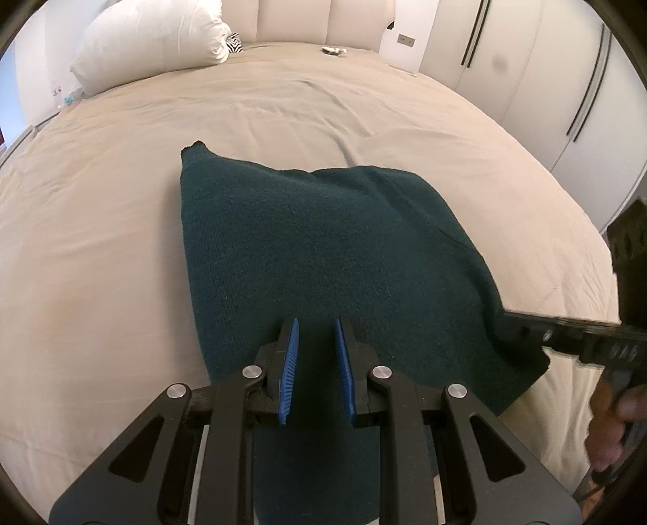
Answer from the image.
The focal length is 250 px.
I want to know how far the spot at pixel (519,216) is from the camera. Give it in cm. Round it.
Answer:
29 cm
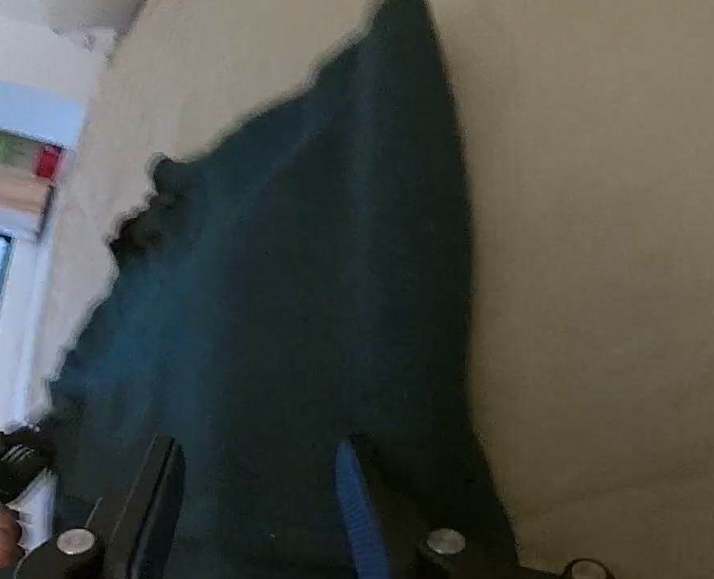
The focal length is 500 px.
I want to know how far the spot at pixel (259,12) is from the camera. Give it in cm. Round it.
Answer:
28 cm
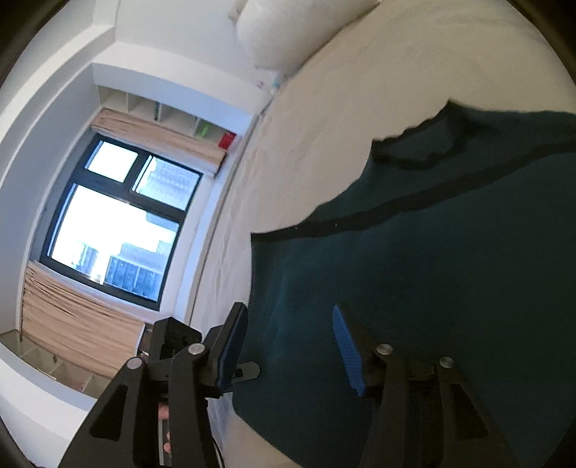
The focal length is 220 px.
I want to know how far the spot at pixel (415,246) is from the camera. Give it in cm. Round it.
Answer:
13 cm
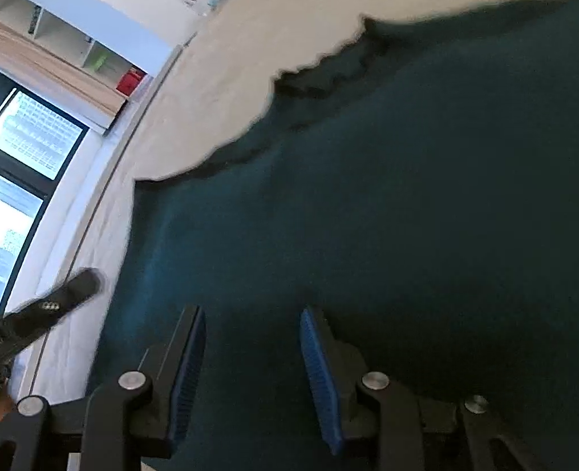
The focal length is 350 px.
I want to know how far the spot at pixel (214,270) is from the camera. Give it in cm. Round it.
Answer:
21 cm
